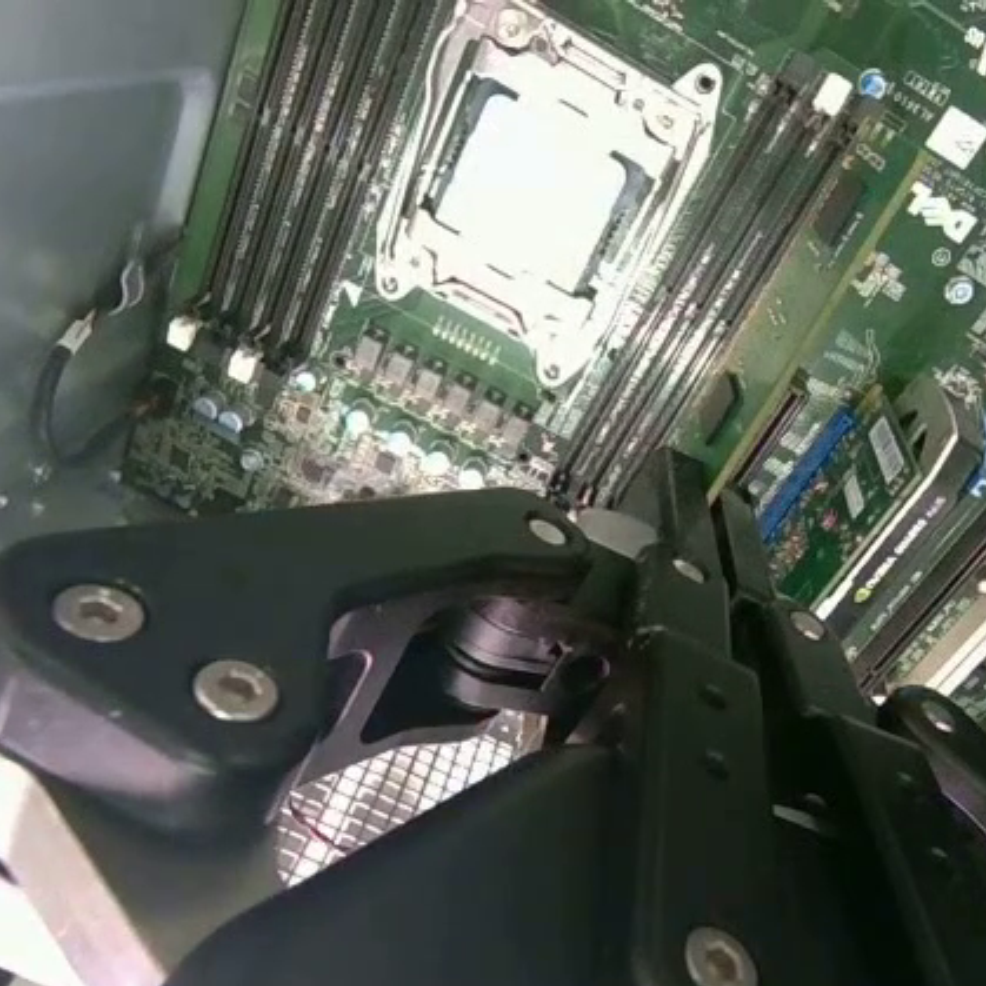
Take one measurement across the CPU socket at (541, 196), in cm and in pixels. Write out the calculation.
Physical size: about 7.9 cm
Edges: (400, 150), (666, 237)
Apparent size = sqrt((666 - 400)^2 + (237 - 150)^2) = 280 px
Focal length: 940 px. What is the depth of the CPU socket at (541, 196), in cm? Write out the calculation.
Depth = focal length * physical size / apparent size = 940 * 7.9 / 280 = 26.5 cm
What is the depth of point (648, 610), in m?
0.112
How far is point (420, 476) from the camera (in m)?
0.320
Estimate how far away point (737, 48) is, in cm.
24.4
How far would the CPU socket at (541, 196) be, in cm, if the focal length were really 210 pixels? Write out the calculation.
Depth = focal length * physical size / apparent size = 210 * 7.9 / 280 = 5.9 cm
